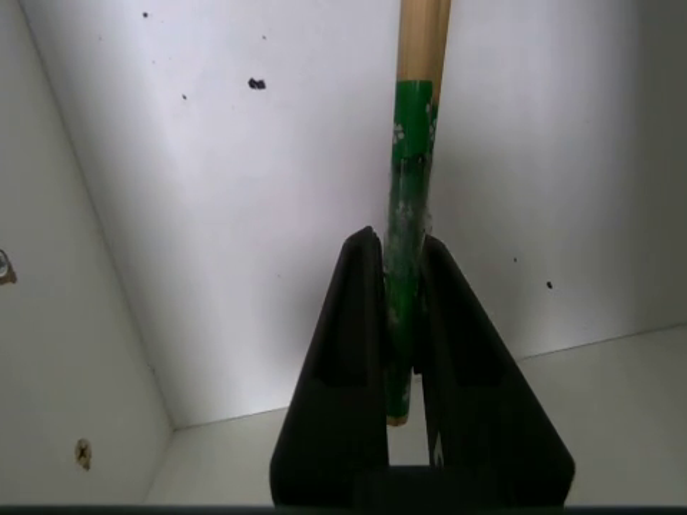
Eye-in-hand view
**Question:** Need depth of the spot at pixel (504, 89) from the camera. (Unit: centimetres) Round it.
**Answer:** ~16 centimetres.

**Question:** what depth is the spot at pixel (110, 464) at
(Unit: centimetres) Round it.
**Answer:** ~16 centimetres.

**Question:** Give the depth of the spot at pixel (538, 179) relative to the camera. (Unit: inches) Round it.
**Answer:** ~7 inches.

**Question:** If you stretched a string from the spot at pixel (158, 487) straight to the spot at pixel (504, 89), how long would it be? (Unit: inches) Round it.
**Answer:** ~8 inches.

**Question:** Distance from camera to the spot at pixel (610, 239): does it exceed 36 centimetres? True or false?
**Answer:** False.

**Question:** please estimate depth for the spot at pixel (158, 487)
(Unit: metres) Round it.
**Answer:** ~0.18 metres.

